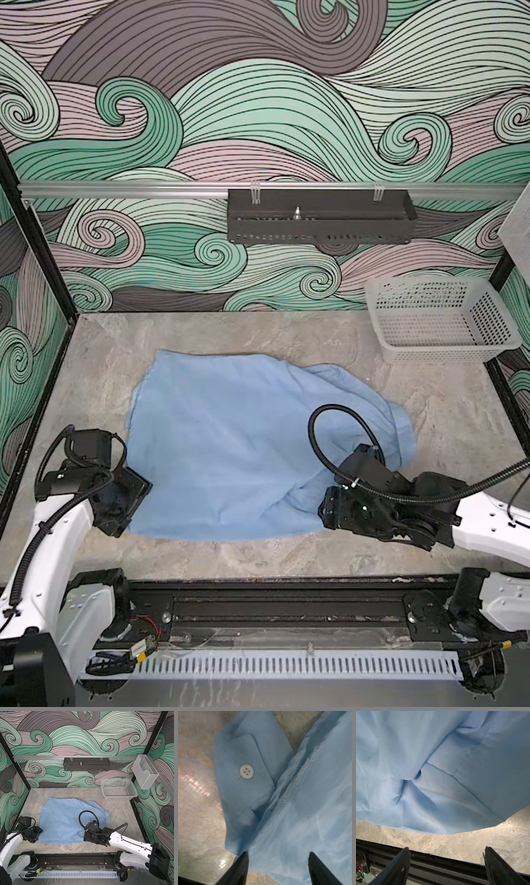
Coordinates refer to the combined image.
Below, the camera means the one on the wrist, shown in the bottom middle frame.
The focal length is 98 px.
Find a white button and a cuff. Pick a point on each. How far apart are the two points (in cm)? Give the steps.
White button: at (247, 771), depth ≈ 9.9 cm
Cuff: at (243, 760), depth ≈ 9.5 cm
Gap across the image ≈ 0.9 cm
Depth gap = 9.9 - 9.5 = 0.4 cm
Distance = √(gap across the image² + depth gap²) = √(0.9² + 0.4²) = 1.0 cm
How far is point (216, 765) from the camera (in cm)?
9.2
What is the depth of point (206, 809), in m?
0.106
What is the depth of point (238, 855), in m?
0.113
